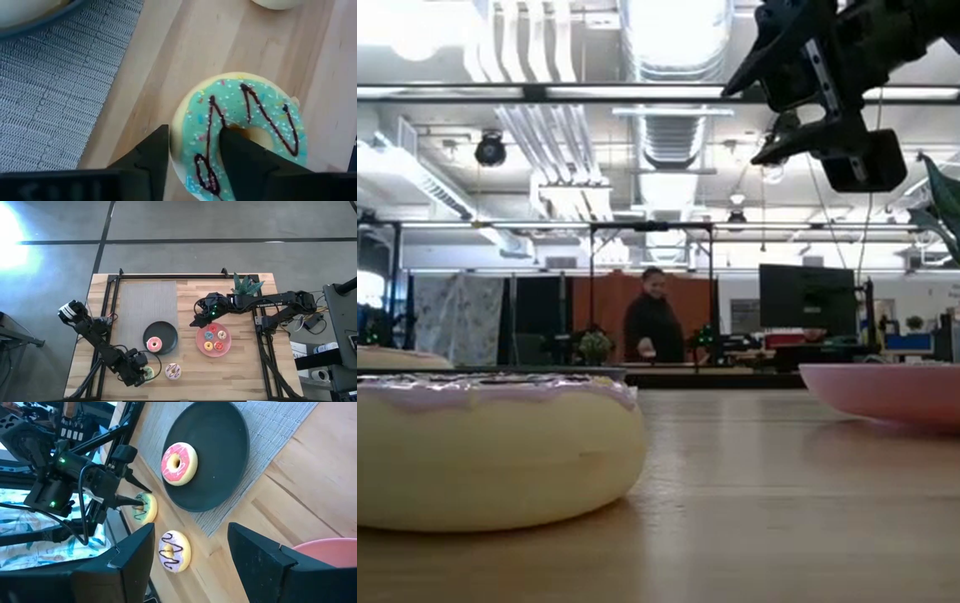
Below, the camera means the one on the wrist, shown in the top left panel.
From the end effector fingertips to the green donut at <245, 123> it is 0.030m.
